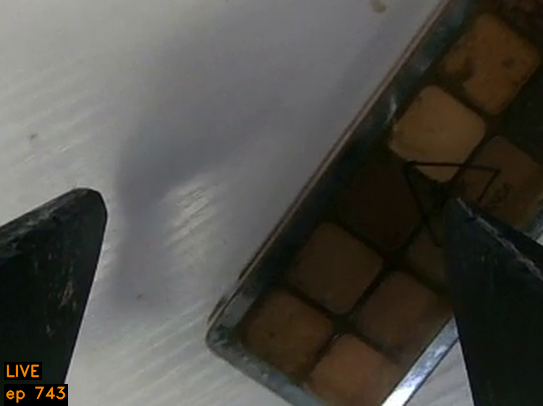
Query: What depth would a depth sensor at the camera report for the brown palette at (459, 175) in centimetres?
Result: 15.8
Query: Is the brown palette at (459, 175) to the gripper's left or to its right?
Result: right
